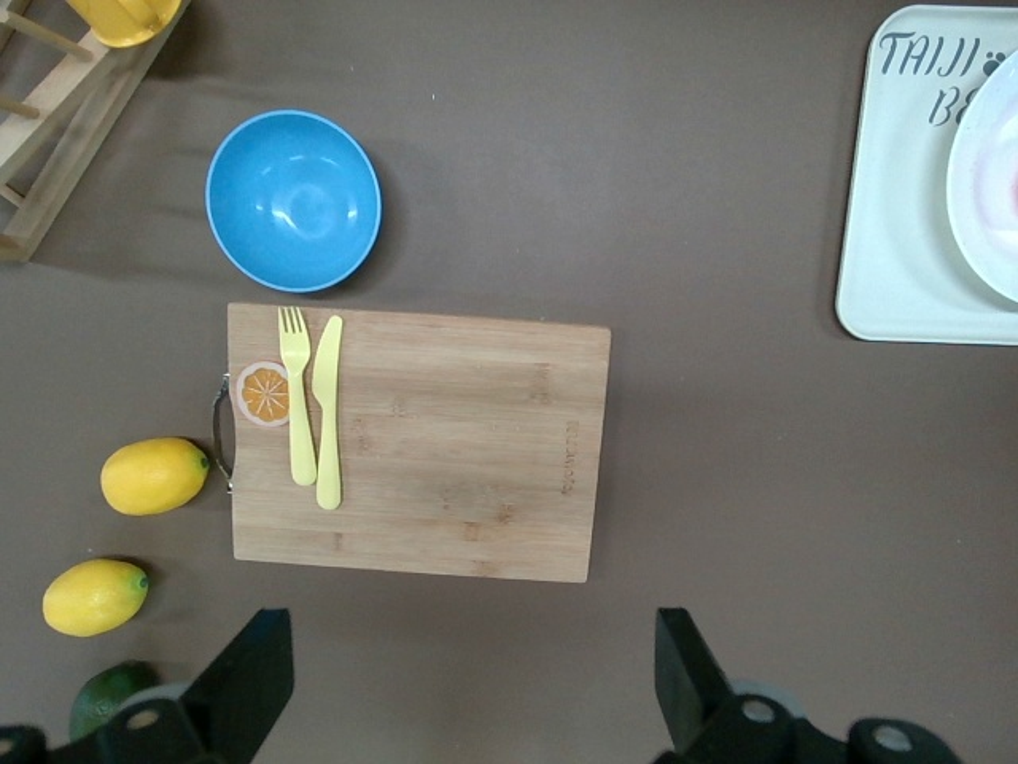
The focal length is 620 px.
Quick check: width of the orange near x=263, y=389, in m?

0.044 meters, roughly.

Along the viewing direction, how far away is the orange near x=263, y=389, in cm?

Roughly 53.4 centimeters.

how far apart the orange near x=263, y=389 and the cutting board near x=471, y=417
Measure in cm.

They're about 18.2 centimeters apart.

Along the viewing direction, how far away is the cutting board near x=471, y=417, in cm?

Depth: 54.1 centimeters.

